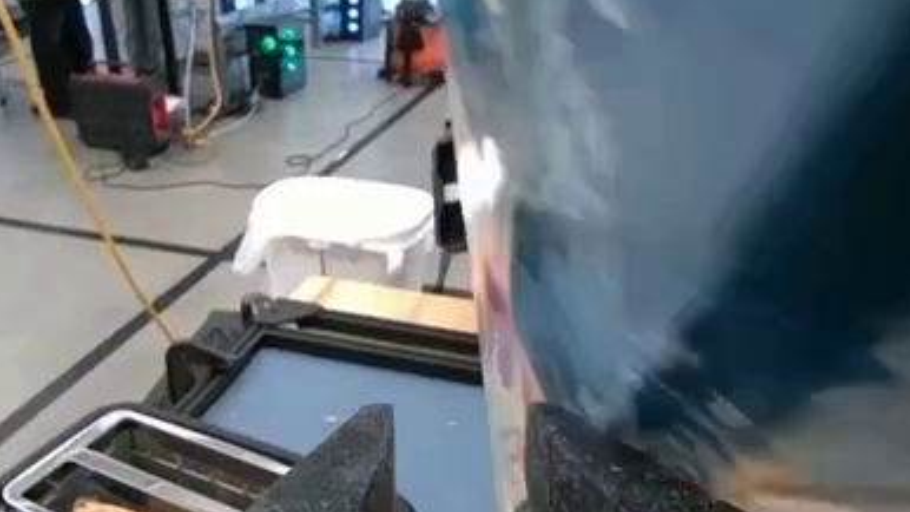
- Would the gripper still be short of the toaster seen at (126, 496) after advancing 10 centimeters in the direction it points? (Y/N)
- Y
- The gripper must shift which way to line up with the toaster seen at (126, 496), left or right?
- left
